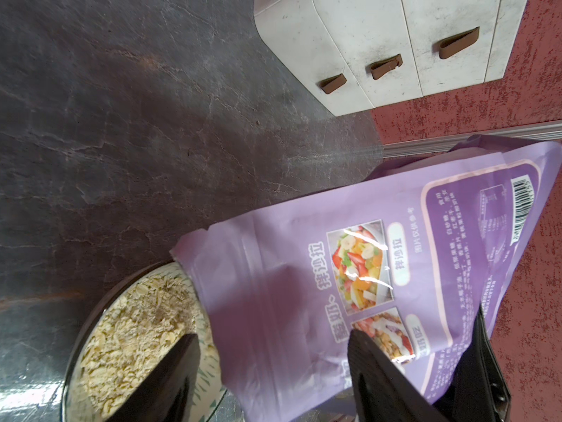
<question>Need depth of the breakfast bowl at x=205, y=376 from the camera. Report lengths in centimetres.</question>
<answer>around 18.0 centimetres</answer>
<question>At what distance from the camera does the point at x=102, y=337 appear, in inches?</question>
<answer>around 5.2 inches</answer>
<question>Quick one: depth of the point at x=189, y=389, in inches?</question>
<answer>around 3.3 inches</answer>
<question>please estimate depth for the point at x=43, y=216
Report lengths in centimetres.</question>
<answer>around 13.8 centimetres</answer>
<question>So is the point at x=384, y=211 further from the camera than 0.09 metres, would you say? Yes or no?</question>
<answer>yes</answer>
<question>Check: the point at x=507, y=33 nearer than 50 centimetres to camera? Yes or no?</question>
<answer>yes</answer>
